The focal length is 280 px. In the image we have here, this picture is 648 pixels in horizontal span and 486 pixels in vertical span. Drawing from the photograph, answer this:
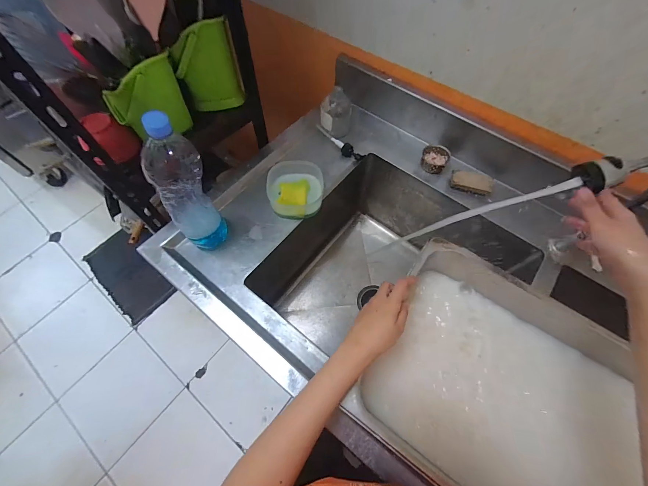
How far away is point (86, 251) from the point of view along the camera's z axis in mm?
1556

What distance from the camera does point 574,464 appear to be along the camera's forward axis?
402mm

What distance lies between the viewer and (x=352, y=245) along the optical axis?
96.1 cm

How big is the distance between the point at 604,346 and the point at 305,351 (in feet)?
1.563

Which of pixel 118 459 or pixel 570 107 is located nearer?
pixel 570 107

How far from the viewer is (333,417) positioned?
1.565ft

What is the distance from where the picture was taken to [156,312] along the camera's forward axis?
1.368 metres

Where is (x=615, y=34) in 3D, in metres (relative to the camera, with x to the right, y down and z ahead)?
(0.471, -0.337, 0.451)

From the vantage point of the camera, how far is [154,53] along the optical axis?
503 mm

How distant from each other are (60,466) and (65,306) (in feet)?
2.163

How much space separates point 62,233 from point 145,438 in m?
1.183

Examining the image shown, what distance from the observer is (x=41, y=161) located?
127.8cm

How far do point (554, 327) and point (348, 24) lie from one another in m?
0.821

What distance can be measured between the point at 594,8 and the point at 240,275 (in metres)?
0.774

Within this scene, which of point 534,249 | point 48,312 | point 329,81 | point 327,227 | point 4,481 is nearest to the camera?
point 534,249

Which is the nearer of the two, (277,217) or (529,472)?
(529,472)

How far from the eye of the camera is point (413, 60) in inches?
26.73

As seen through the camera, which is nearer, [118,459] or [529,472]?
[529,472]

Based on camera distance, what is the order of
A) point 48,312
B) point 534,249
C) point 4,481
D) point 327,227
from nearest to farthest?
point 534,249, point 327,227, point 4,481, point 48,312

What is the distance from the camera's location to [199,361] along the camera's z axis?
1.271 meters

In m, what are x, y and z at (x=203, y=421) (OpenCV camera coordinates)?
(-0.504, 0.748, 1.173)

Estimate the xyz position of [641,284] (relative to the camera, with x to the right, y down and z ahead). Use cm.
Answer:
(33.0, 4.3, 29.1)

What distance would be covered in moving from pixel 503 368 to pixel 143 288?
1.505 m
